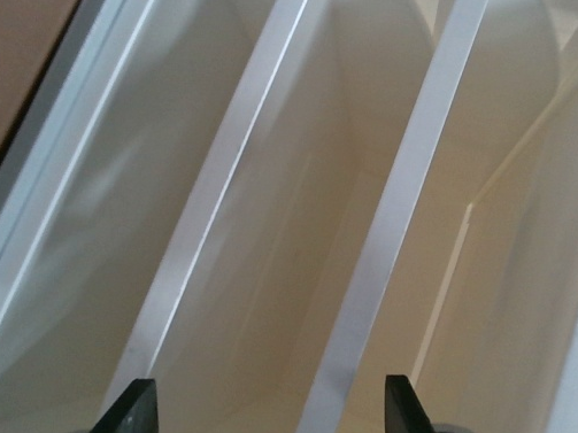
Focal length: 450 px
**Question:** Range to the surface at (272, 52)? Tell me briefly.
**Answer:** 17.7 centimeters.

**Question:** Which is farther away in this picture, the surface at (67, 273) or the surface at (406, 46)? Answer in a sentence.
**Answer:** The more distant is the surface at (406, 46).

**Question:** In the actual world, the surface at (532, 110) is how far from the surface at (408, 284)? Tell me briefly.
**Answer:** Straight line: 24.5 centimeters.

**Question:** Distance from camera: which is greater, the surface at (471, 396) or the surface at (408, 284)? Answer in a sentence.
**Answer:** The more distant is the surface at (408, 284).

